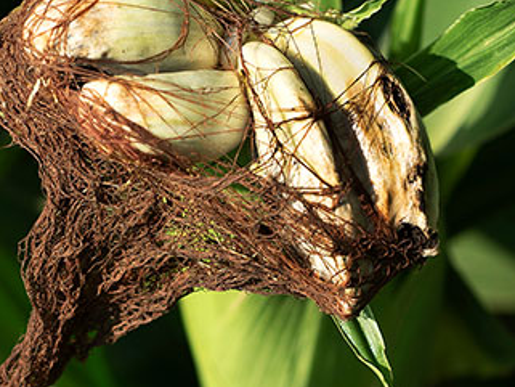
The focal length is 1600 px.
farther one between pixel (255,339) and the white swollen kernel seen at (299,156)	Pixel (255,339).
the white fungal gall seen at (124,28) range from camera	316 mm.
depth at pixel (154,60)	318 mm.
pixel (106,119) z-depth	321 mm.
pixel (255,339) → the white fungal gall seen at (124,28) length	129 mm.
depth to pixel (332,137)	321 mm.
